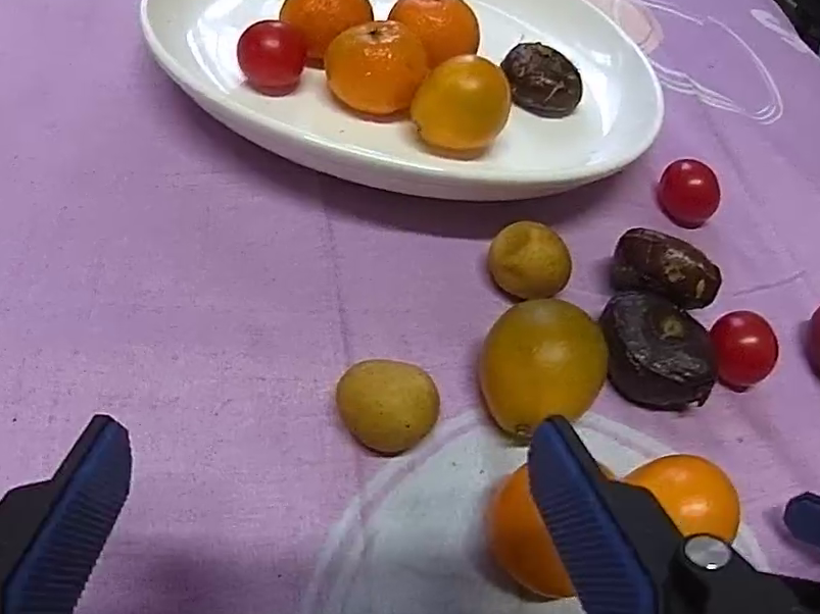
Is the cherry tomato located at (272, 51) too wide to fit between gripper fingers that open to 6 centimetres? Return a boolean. false
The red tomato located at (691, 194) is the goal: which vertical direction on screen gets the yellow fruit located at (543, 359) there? up
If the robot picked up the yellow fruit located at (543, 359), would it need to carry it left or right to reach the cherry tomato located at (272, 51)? left
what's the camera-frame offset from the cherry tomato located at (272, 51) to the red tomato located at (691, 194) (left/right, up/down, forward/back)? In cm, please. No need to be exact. right 19 centimetres, down 6 centimetres, back 0 centimetres
